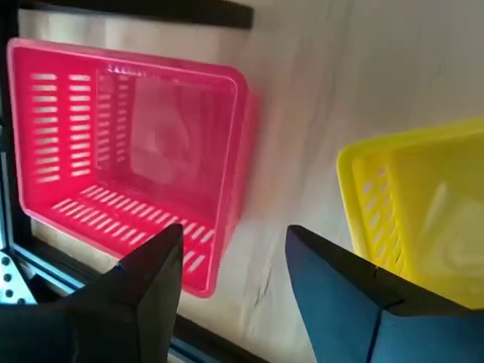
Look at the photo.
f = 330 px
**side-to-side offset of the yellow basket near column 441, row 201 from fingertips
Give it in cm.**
10.0 cm right

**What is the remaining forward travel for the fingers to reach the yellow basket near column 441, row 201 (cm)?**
~4.7 cm

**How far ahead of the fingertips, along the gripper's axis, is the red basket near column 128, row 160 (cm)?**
~13.7 cm

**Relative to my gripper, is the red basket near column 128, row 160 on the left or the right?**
left

